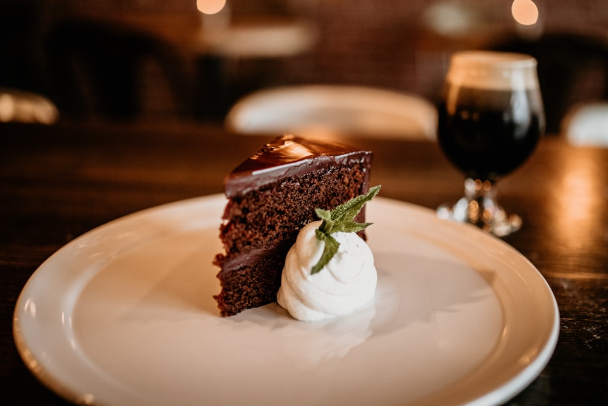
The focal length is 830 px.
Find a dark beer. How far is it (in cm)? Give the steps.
Location: (489, 129)
Edge pixels: (438, 136), (543, 120)
Apparent span = sqrt((543 - 438)**2 + (136 - 120)**2) = 106 px
True span ~ 7.9 cm
Depth = focal length * true span / apparent span = 830 * 7.9 / 106 = 61.9 cm
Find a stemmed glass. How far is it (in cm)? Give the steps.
Location: (488, 131)
Edge pixels: (479, 226), (495, 52)
Apparent span = sqrt((495 - 479)**2 + (226 - 52)**2) = 175 px
True span ~ 12.9 cm
Depth = focal length * true span / apparent span = 830 * 12.9 / 175 = 61.2 cm
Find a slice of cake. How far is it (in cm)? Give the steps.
Location: (279, 212)
Edge pixels: (215, 298), (332, 142)
Apparent span = sqrt((332 - 215)**2 + (298 - 142)**2) = 195 px
True span ~ 12.4 cm
Depth = focal length * true span / apparent span = 830 * 12.4 / 195 = 52.8 cm
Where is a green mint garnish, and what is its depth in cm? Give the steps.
Location: (340, 224)
Edge pixels: (310, 273), (378, 185)
Apparent span = sqrt((378 - 310)**2 + (273 - 185)**2) = 111 px
True span ~ 6.8 cm
Depth = focal length * true span / apparent span = 830 * 6.8 / 111 = 50.8 cm
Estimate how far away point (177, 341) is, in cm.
47.2
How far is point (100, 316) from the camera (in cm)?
48.9
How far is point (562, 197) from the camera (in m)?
0.689
